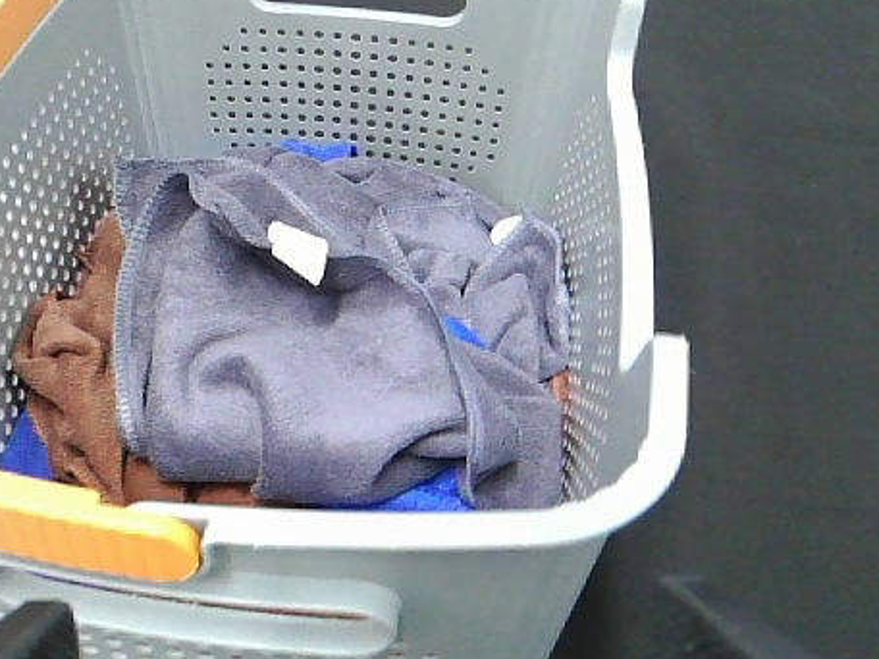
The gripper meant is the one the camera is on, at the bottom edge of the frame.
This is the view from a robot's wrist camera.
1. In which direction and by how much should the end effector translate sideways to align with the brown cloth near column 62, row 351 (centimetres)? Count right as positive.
-12.3
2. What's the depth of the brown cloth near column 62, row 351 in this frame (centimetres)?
41.7
